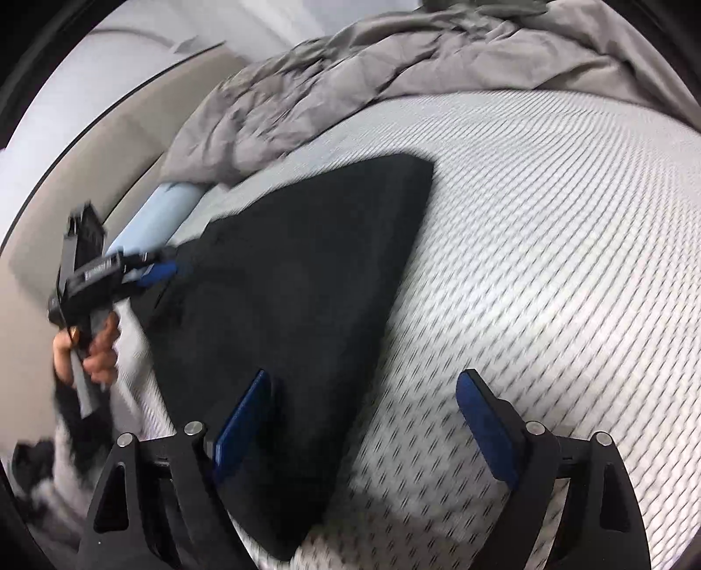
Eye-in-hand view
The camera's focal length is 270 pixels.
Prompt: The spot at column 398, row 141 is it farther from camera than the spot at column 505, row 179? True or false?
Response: true

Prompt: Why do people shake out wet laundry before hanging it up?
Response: It loosens wrinkles and helps the clothes dry more evenly.

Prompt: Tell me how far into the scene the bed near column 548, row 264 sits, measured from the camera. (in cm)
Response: The camera is 13.2 centimetres from the bed near column 548, row 264.

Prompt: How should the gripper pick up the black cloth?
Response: Pinch a loose edge and lift gently

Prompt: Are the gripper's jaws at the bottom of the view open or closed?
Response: Open

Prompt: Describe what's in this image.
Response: A wrist-camera view of a gripper over a black piece of fabric on a white and grey patterned mattress, with a bunched grey cover behind it and a hand holding another gripper device at the left.

